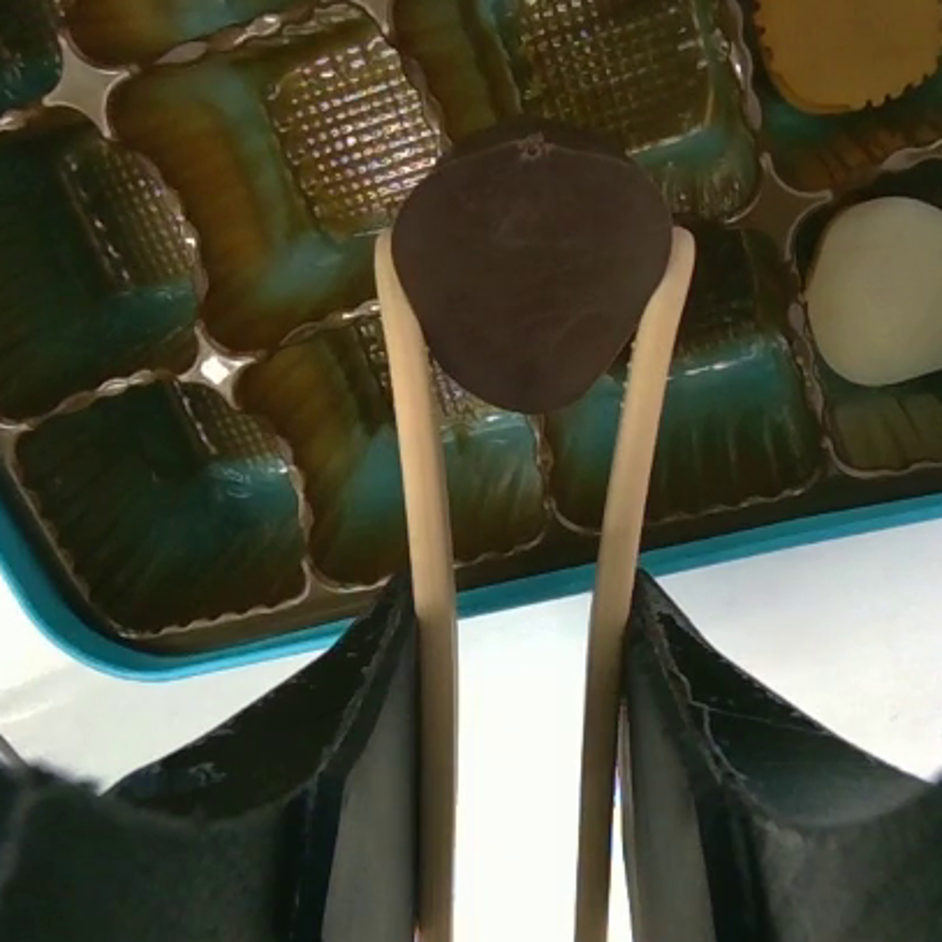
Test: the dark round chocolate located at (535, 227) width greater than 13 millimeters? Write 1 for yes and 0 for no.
1
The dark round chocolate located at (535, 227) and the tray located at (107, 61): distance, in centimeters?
Roughly 7 centimeters
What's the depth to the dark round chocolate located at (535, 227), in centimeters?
Roughly 11 centimeters
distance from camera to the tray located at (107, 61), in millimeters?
Roughly 136 millimeters
